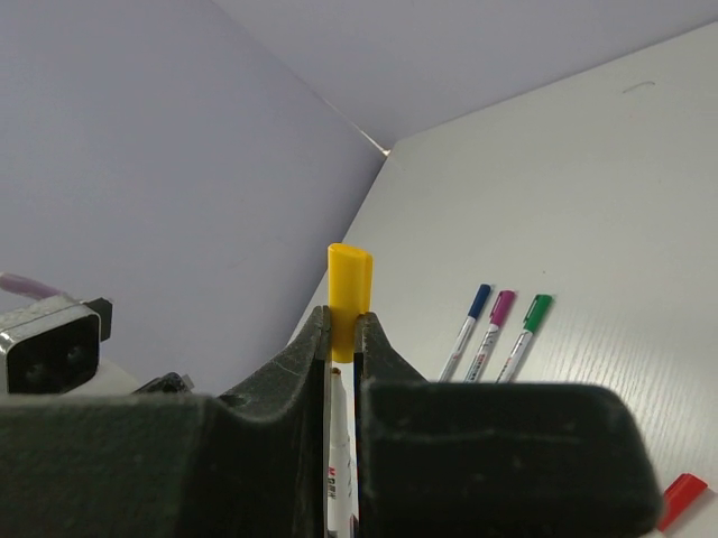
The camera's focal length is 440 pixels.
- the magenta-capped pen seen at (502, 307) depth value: 47 centimeters.
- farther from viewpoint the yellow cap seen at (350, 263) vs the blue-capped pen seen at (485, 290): The blue-capped pen.
